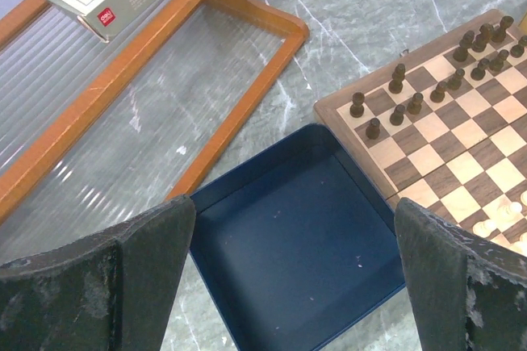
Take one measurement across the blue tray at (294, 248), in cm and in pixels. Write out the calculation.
True size ≈ 19.6 cm
Opposite edges: (245, 162), (345, 329)
Size in the image = sqrt((345 - 245)^2 + (329 - 162)^2) = 195 px
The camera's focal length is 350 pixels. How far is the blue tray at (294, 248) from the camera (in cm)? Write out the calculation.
Depth = focal length * true size / size in the image = 350 * 19.6 / 195 = 35.2 cm
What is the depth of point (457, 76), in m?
0.40
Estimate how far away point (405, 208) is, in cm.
13.3
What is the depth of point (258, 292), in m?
0.36
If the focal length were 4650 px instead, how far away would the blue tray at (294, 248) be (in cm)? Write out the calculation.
Depth = focal length * true size / size in the image = 4650 * 19.6 / 195 = 467.4 cm
